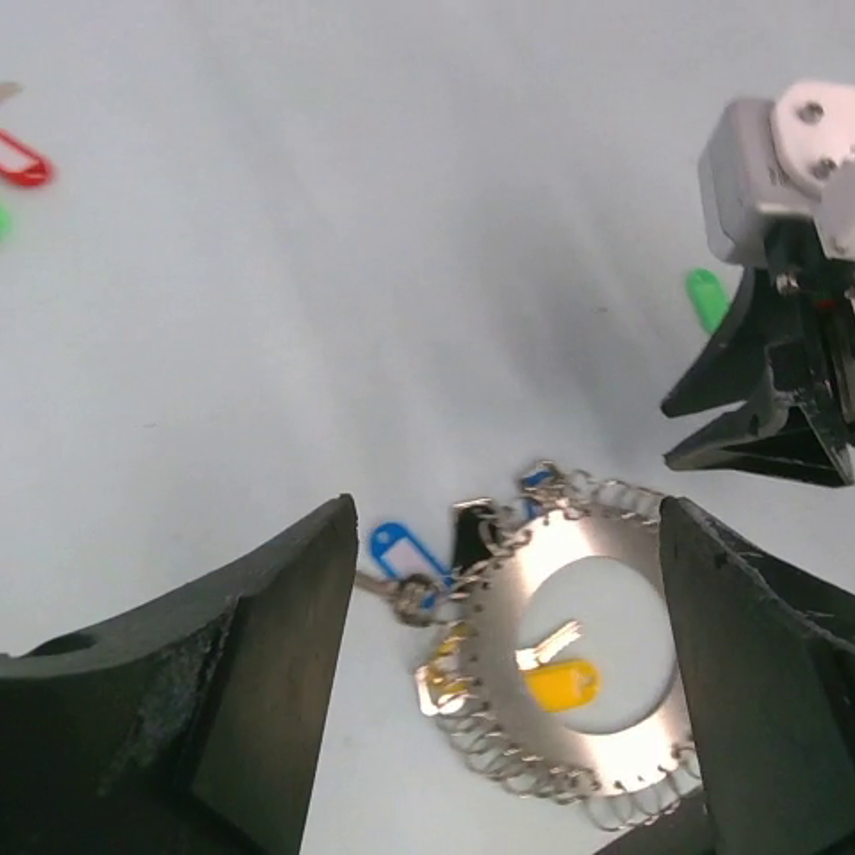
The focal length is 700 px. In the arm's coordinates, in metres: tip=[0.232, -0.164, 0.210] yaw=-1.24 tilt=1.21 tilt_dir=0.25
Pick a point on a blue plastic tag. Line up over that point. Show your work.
Blue plastic tag: at (405, 547)
Spot straight below the gripper: (423, 599)
Gap right in the picture ≈ -0.010 m
Gap up in the picture ≈ 0.024 m
Picture right, in the arm's axes = (cos(yaw), sin(yaw)) = (cos(-1.24), sin(-1.24)) = (0.325, -0.946)
Picture up, in the arm's axes = (-sin(yaw), cos(yaw)) = (0.946, 0.325)
Move = gap right × picture right + gap up × picture up = -0.010 × (0.325, -0.946) + 0.024 × (0.946, 0.325) = (0.019, 0.017) m
Target = tip + move = (0.232, -0.164) + (0.019, 0.017) = (0.251, -0.147) m
Length of the move = √(0.019² + 0.017²) = 0.025 m
Lined up to begin with (within 0.02 m)? 0.025 ≥ 0.02, so no
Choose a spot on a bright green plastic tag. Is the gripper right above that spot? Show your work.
Bright green plastic tag: at (706, 298)
Spot straight below the gripper: (423, 599)
Gap right in the picture ≈ 0.165 m
Gap up in the picture ≈ 0.179 m
Picture right, in the arm's axes = (cos(yaw), sin(yaw)) = (cos(-1.24), sin(-1.24)) = (0.325, -0.946)
Picture up, in the arm's axes = (-sin(yaw), cos(yaw)) = (0.946, 0.325)
Move = gap right × picture right + gap up × picture up = 0.165 × (0.325, -0.946) + 0.179 × (0.946, 0.325) = (0.223, -0.098) m
Target = tip + move = (0.232, -0.164) + (0.223, -0.098) = (0.455, -0.262) m
Length of the move = √(0.223² + (-0.098)²) = 0.244 m
Lined up (within 0.02 m)? 0.244 ≥ 0.02, so no
